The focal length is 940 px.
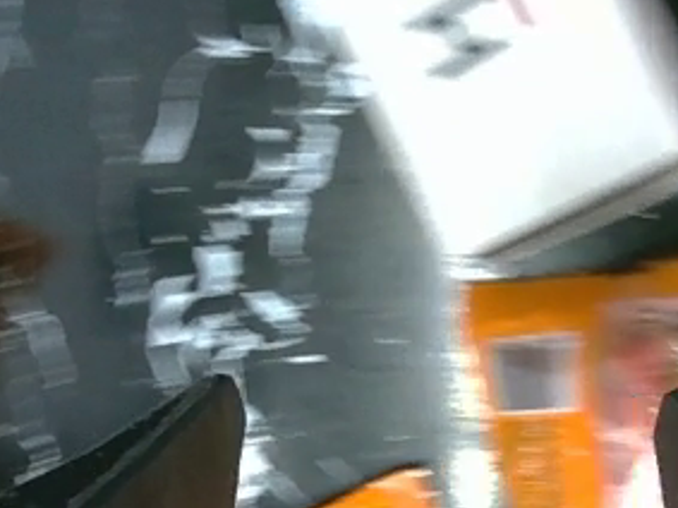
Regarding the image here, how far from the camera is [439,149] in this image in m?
0.196

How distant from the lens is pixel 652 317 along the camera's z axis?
199mm

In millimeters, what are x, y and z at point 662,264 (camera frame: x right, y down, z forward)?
(73, 2, 204)

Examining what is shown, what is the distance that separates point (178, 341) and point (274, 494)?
2.08 inches

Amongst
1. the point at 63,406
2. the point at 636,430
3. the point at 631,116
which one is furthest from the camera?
the point at 63,406

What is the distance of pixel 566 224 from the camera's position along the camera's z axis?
0.188 metres

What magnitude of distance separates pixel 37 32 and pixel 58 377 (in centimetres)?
10.5

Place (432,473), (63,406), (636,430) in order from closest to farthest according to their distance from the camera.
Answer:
(636,430) < (432,473) < (63,406)

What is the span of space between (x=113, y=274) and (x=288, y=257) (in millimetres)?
60

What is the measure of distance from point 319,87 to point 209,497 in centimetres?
13.3

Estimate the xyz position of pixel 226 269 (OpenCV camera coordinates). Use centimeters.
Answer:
(-3.1, 0.5, 26.8)

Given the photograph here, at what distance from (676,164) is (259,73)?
11.7 centimetres

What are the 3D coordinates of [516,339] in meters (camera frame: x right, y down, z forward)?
(0.042, 0.020, 0.220)

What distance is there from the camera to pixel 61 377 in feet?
0.997

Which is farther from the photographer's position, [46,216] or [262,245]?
[46,216]

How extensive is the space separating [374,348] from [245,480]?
62 mm

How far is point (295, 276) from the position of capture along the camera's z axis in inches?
10.16

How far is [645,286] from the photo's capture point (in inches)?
7.97

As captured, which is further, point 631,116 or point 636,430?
point 636,430

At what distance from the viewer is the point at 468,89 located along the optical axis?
191 mm

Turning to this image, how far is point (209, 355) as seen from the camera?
0.906ft

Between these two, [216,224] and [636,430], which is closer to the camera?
[636,430]

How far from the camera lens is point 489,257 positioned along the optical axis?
7.78 inches
